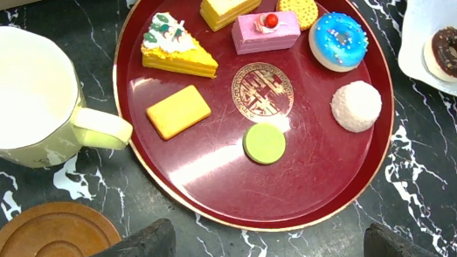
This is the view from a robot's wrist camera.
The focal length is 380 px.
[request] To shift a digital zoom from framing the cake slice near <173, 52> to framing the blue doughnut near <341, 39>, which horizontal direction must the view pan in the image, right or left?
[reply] right
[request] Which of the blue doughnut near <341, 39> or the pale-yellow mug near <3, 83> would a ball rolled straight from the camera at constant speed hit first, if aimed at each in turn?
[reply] the pale-yellow mug
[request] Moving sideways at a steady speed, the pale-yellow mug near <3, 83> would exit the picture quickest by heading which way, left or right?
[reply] left
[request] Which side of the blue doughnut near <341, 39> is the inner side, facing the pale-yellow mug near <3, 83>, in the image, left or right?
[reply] left
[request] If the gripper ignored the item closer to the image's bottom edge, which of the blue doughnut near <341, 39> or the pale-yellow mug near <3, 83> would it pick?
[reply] the blue doughnut
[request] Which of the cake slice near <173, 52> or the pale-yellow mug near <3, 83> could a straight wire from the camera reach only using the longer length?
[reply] the cake slice
